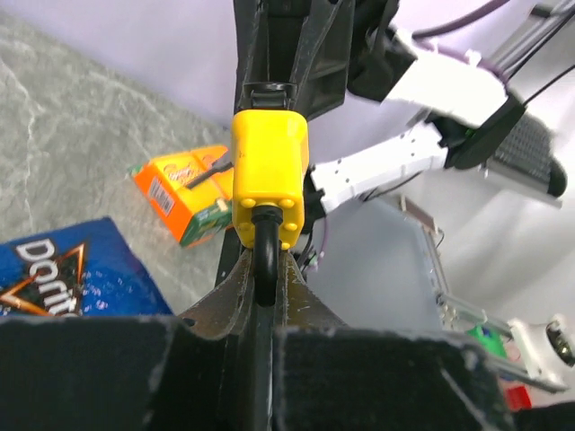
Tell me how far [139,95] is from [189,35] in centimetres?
14.7

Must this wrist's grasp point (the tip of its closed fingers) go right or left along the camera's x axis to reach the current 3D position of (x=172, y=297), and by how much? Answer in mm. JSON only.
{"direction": "left", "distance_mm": 147}

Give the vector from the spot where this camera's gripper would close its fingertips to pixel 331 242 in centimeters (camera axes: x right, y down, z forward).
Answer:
(10.0, 3.4, 57.8)

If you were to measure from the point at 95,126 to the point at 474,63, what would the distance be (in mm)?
554

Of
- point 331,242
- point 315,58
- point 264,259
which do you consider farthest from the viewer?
point 331,242

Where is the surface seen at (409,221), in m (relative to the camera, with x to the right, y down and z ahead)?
(0.345, 0.010, 0.985)

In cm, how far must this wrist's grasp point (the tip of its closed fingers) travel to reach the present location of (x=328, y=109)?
12.1

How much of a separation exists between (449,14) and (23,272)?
0.763m

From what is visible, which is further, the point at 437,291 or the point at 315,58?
the point at 437,291

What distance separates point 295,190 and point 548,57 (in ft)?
2.790

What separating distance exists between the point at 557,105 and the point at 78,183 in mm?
1020

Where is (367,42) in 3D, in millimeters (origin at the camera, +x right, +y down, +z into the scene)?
(72, -154, 307)

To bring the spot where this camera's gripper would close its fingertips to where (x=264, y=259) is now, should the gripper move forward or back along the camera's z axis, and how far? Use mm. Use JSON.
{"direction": "back", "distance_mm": 40}

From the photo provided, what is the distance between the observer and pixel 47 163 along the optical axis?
1.571 ft

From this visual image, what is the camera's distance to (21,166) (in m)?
0.456

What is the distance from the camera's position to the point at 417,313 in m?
0.758

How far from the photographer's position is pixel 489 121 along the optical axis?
17.80 inches

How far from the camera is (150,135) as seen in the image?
0.619 m

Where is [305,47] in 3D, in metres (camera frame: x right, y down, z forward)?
(0.010, -0.090, 0.185)

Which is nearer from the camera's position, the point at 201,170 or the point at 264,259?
the point at 264,259

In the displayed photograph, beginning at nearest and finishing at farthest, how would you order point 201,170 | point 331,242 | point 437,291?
1. point 201,170
2. point 331,242
3. point 437,291

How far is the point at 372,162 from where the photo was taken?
51.6 cm

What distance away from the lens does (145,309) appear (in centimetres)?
40.3

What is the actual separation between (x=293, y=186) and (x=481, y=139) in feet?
1.483

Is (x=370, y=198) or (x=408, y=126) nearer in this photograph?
(x=408, y=126)

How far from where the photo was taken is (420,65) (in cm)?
35.8

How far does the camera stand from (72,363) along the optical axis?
0.033 metres
